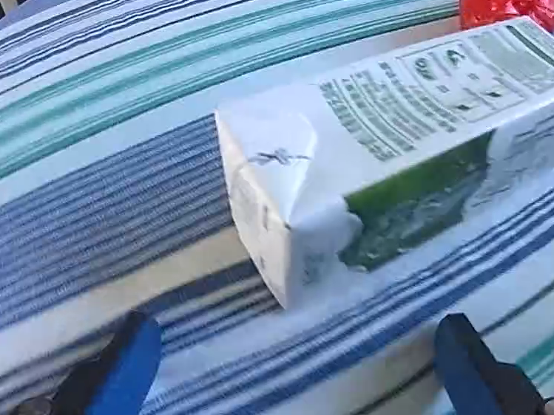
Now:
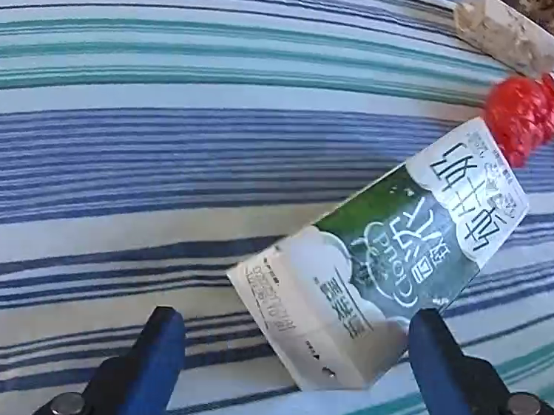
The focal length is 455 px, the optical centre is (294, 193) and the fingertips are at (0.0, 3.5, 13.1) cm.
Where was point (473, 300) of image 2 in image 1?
[523, 241]
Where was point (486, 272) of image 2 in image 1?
[529, 199]
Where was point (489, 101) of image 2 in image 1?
[464, 6]
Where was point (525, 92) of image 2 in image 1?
out of view
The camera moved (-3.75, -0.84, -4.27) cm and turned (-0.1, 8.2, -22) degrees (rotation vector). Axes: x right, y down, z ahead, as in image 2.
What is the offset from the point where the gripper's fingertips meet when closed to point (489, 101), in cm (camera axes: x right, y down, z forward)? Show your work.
Match in image 1: (464, 6)
Lens distortion: too large to triangulate
Depth: about 28.4 cm
Right of the camera: about 13.2 cm
Down from the camera: about -6.2 cm
Offset = (right, down, depth) - fingertips = (13.2, -6.2, 28.4) - (0.0, 3.5, 13.1) = (13.2, -9.7, 15.3) cm
Between the fingers? no
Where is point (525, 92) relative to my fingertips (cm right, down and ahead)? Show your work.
Match in image 1: out of view, so can't triangulate
Depth: about 28.6 cm
Right of the camera: about 16.3 cm
Down from the camera: about -7.1 cm
Offset = (right, down, depth) - fingertips = (16.3, -7.1, 28.6) - (0.0, 3.5, 13.1) = (16.3, -10.6, 15.5) cm
Between the fingers? no
